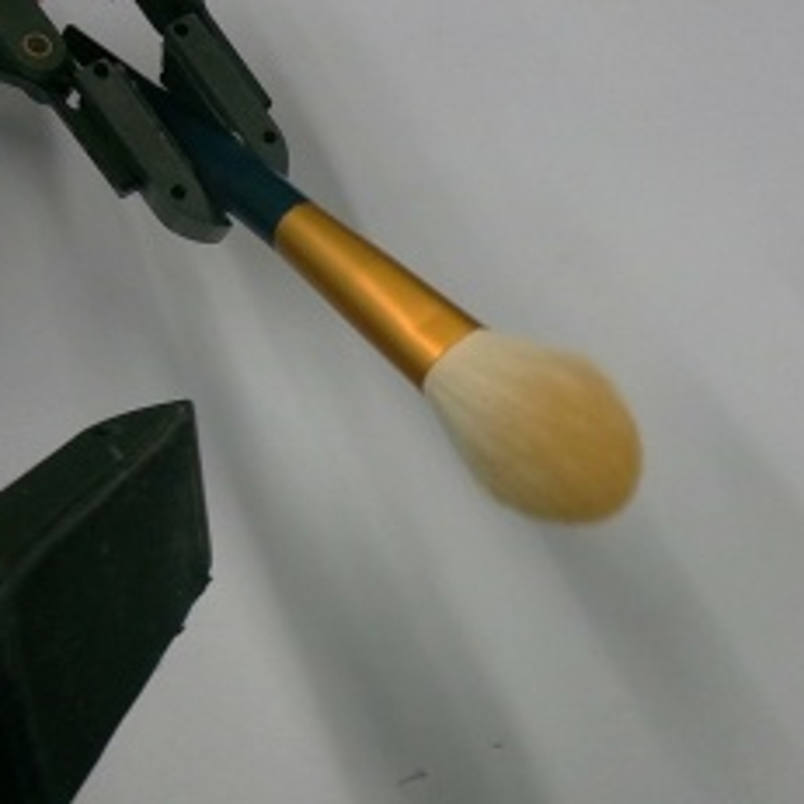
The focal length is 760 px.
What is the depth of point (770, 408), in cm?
21.6
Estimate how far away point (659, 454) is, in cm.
20.7
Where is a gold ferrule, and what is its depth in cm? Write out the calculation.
Pixel: (395, 308)
Endpoints: (343, 311), (390, 260)
Apparent span = √((390 − 343)² + (311 − 260)²) = 69 px
Physical span ≈ 1.2 cm
Depth = focal length × physical span ÷ apparent span = 760 × 1.2 ÷ 69 = 13.2 cm
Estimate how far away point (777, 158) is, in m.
0.270
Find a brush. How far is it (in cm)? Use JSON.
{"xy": [523, 398], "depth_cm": 11.5}
